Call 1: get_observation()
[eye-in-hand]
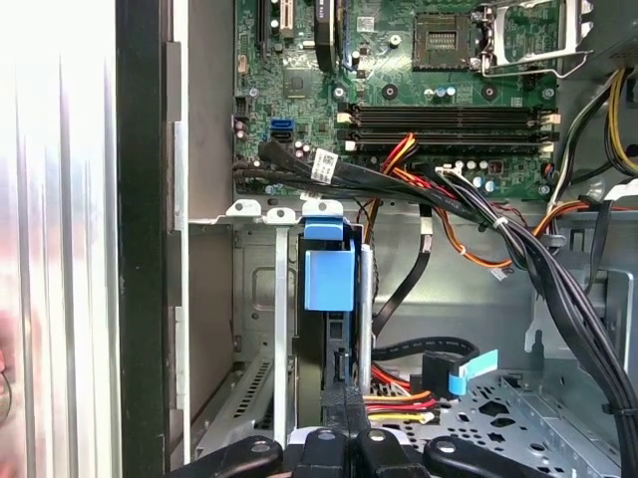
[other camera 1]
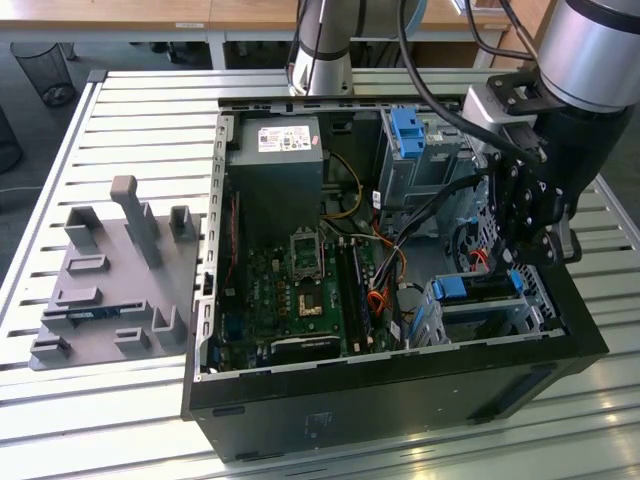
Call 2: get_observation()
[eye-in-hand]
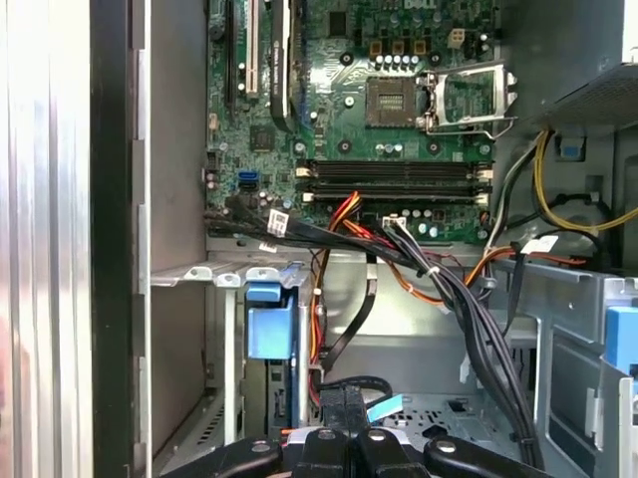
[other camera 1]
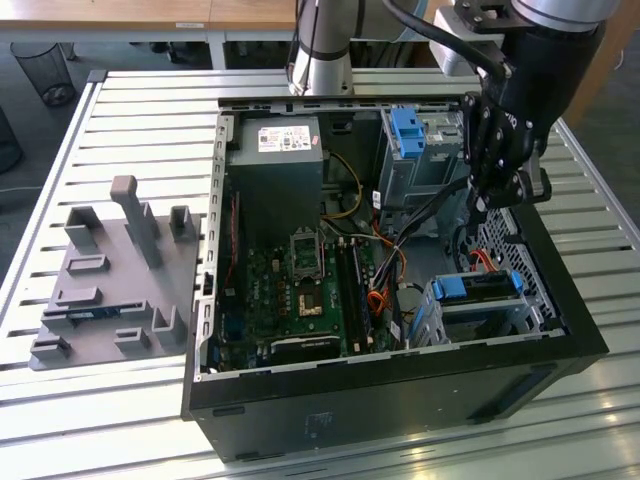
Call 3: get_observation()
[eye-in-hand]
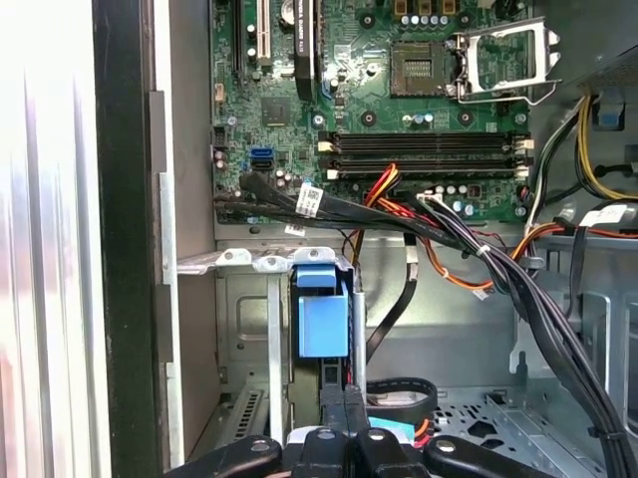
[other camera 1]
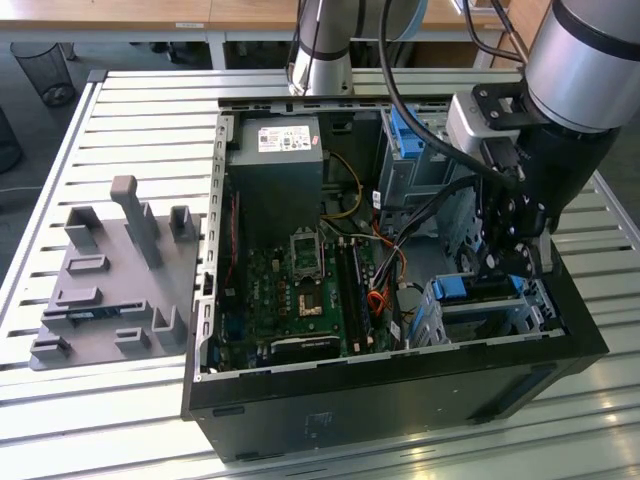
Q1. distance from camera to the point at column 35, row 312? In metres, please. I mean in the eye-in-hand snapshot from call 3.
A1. 0.327 m.

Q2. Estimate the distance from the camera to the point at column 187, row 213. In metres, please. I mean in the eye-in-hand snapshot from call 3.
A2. 0.244 m.

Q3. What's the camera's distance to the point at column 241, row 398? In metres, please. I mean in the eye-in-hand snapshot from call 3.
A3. 0.308 m.

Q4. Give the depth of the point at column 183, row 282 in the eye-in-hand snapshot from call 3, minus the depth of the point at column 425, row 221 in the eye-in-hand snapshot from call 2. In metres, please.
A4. -0.091 m.

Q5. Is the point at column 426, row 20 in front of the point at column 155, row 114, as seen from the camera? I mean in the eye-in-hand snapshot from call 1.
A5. No.

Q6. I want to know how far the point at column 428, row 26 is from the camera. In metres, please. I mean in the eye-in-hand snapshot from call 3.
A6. 0.300 m.

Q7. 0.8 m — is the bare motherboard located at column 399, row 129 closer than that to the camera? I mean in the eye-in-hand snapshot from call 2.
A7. Yes.

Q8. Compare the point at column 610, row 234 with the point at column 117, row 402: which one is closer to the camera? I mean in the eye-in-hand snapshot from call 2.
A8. The point at column 117, row 402.

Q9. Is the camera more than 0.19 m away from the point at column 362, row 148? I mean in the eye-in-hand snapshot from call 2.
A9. Yes.

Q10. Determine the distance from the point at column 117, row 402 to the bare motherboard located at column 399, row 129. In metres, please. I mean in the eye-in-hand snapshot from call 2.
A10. 0.281 m.

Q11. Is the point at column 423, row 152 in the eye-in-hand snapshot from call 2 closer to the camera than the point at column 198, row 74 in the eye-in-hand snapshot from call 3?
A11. No.

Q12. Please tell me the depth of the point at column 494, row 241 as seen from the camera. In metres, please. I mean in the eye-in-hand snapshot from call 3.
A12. 0.313 m.

